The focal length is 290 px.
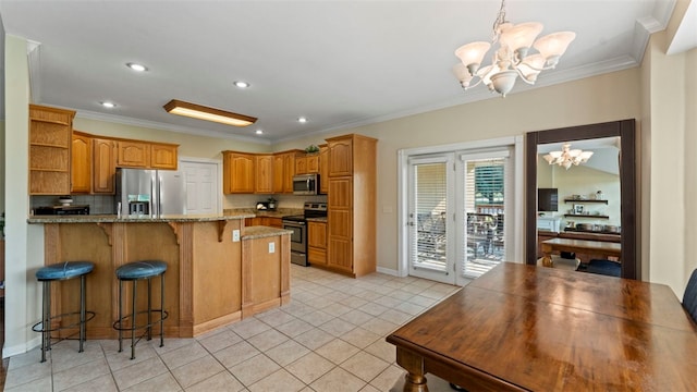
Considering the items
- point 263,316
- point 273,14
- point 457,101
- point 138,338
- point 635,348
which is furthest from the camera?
point 457,101

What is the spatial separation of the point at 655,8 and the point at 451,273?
341cm

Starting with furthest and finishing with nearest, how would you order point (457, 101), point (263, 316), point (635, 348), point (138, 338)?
point (457, 101), point (263, 316), point (138, 338), point (635, 348)

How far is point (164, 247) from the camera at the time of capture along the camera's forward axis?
283 centimetres

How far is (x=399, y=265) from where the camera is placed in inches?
185

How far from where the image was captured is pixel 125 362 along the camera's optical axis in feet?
7.67

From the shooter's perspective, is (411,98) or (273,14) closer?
(273,14)

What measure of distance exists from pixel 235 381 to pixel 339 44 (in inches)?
112

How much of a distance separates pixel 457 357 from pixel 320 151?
4848 mm

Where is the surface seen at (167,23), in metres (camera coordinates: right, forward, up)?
(-1.42, 2.27, 1.35)

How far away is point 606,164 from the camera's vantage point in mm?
2986

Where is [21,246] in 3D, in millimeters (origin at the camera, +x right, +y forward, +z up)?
(-2761, 2439, -427)

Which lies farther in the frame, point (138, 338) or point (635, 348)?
point (138, 338)

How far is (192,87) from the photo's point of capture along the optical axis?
3.62 m

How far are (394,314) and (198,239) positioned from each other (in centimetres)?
226

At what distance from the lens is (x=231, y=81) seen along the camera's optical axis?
3.43m

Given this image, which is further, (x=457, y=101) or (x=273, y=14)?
(x=457, y=101)

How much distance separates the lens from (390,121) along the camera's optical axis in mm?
4820

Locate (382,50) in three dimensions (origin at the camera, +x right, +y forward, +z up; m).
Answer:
(0.32, 2.71, 1.37)

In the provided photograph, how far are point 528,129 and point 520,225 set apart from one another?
3.83 ft

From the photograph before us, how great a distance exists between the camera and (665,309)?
1478 millimetres

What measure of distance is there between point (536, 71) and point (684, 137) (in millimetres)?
1456

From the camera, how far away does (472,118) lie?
3.90 metres
